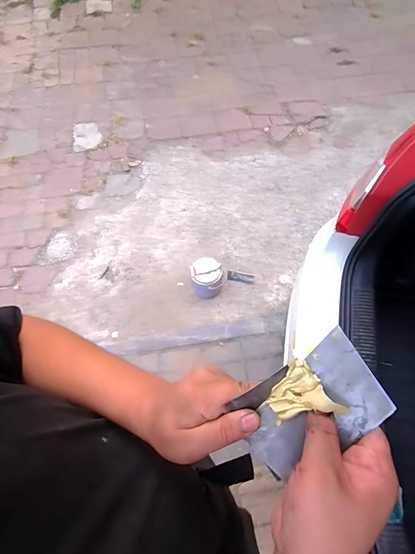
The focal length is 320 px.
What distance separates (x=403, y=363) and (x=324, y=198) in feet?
3.89

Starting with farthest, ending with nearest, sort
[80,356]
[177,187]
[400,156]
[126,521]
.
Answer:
[177,187] → [400,156] → [80,356] → [126,521]

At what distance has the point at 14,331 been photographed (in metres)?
0.37

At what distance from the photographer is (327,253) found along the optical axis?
40.76 inches

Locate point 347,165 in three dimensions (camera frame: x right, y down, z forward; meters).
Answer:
(0.888, -0.706, 2.050)

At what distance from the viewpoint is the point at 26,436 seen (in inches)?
9.54

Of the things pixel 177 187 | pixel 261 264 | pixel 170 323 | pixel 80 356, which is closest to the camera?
pixel 80 356

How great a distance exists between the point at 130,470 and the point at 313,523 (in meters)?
0.17

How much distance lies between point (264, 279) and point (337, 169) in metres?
0.93

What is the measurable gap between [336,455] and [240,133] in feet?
7.67

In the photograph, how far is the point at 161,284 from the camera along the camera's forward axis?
1726 mm

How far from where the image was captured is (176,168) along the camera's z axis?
6.985ft

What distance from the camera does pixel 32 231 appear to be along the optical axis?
1.89m

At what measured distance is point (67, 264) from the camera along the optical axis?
5.849 ft

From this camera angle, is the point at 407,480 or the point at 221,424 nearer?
the point at 221,424

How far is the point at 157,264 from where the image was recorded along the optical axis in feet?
5.86

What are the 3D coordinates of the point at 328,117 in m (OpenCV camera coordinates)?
(0.854, -1.122, 2.266)

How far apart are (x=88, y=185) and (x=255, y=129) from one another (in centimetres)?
120.2

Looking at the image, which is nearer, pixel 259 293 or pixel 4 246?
pixel 259 293

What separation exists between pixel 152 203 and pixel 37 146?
1024 mm

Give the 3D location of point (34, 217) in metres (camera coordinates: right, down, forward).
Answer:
(-1.042, -0.357, 1.936)

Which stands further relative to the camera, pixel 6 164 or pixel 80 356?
pixel 6 164

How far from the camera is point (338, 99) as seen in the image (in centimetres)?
236.9
